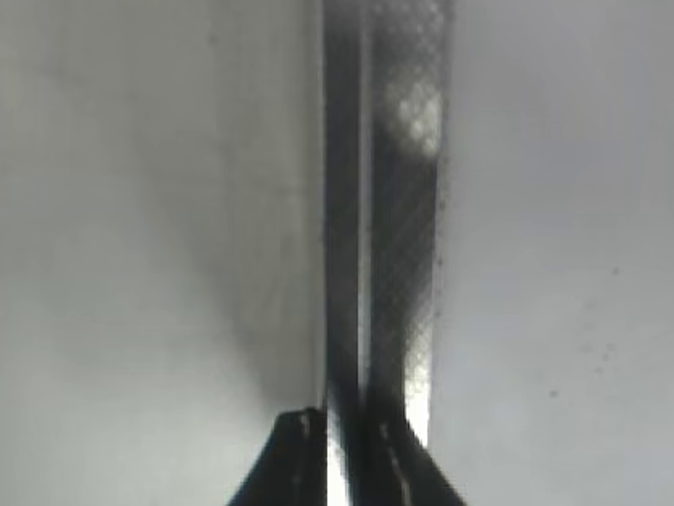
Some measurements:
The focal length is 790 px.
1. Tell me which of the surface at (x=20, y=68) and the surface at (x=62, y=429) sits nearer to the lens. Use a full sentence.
Between the surface at (x=20, y=68) and the surface at (x=62, y=429), the one closer to the camera is the surface at (x=20, y=68).
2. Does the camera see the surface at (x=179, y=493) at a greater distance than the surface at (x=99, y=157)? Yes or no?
Yes
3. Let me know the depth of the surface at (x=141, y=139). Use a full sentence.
Looking through the camera, the surface at (x=141, y=139) is about 4.2 inches away.
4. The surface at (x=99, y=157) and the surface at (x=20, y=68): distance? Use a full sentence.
Going straight from the surface at (x=99, y=157) to the surface at (x=20, y=68) covers 0.6 inches.
